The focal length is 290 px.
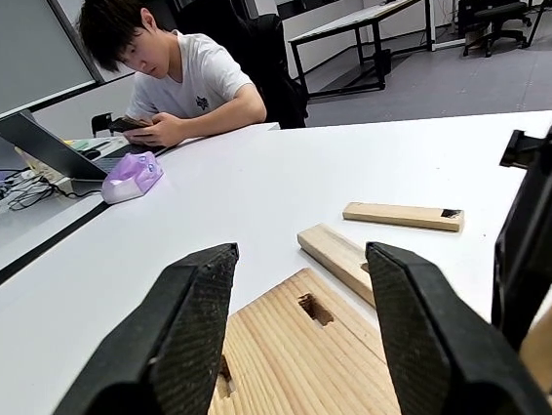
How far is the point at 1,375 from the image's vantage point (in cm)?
32.0

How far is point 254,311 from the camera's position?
0.259 meters

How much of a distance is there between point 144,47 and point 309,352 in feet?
3.240

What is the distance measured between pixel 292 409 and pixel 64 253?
0.514 meters

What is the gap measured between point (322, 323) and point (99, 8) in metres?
0.985

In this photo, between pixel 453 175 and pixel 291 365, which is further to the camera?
pixel 453 175

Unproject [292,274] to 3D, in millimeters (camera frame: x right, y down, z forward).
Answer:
(16, 65, 280)

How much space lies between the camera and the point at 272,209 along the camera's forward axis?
43.9 centimetres

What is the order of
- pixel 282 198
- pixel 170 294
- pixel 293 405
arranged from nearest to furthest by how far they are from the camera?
pixel 170 294, pixel 293 405, pixel 282 198

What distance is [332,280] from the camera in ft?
0.918

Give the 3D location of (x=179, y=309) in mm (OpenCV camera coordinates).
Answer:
(-21, 22, 63)

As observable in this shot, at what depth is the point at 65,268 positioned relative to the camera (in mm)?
484

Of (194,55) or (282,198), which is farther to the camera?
(194,55)

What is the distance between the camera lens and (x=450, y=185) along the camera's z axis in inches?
13.95

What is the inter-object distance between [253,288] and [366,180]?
23.0 centimetres

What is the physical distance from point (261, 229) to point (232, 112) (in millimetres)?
562

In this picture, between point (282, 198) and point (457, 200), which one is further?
point (282, 198)

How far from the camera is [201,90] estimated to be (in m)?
1.021

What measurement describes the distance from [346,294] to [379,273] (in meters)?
0.187

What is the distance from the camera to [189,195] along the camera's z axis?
580 millimetres

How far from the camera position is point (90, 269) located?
1.491ft

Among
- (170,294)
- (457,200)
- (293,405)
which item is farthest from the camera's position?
(457,200)

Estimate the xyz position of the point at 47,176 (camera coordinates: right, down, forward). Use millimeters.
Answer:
(-728, -96, 1001)
